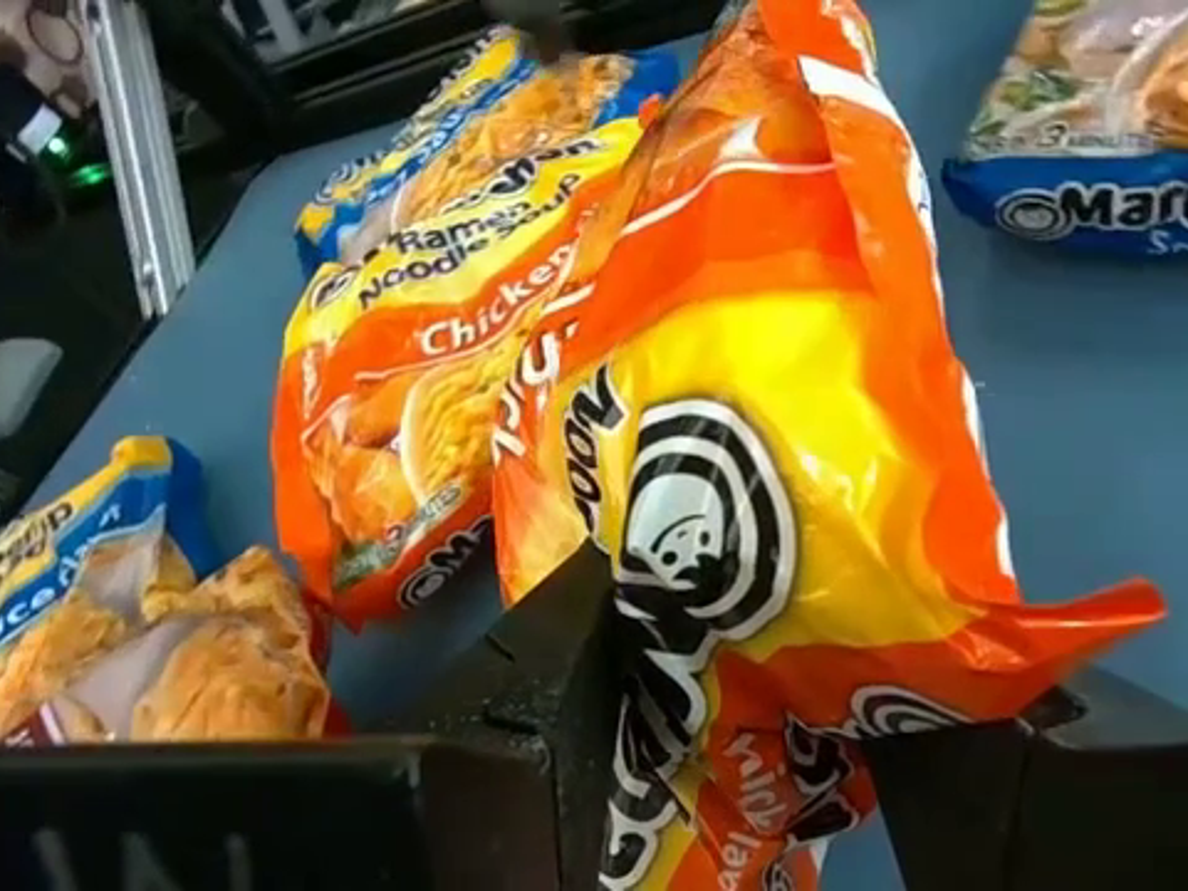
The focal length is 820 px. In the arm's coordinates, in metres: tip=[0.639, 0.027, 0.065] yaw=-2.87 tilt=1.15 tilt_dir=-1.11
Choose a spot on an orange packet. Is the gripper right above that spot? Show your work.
Orange packet: at (751, 471)
Spot straight below the gripper: (743, 579)
Offset right in the image ~ 0.012 m
Offset up in the image ~ -0.014 m (measured in the arm's xy plane; from this camera angle, the point appears above the landing spot)
Image right, in the arm's axes = (cos(yaw), sin(yaw)) = (cos(-2.87), sin(-2.87)) = (-0.963, -0.268)
Image up, in the arm's axes = (-sin(yaw), cos(yaw)) = (0.268, -0.963)
Move = offset right * image right + offset up * image up = 0.012 * (-0.963, -0.268) + (-0.014) * (0.268, -0.963) = (-0.015, 0.010) m
Target = tip + move = (0.639, 0.027) + (-0.015, 0.010) = (0.624, 0.037) m
Length of the move = sqrt((-0.015)**2 + 0.010**2) = 0.018 m
Lined up (within 0.02 m)? 0.018 < 0.02, so yes
